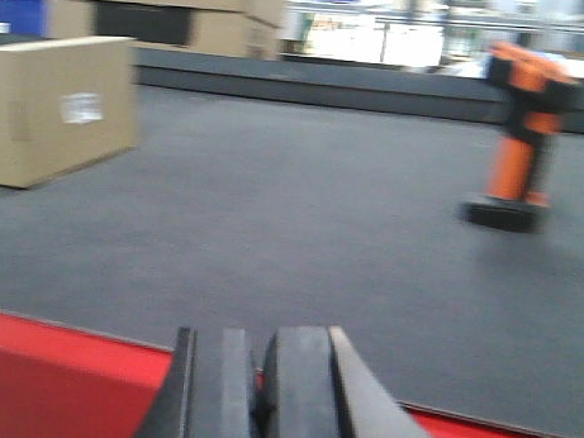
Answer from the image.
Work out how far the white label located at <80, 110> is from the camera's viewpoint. 75.4 cm
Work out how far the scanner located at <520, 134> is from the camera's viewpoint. 65.9 cm
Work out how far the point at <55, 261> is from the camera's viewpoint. 52.8 cm
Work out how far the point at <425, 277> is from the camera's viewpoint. 56.0 cm
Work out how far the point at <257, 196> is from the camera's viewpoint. 73.4 cm
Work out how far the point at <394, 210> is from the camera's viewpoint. 72.4 cm
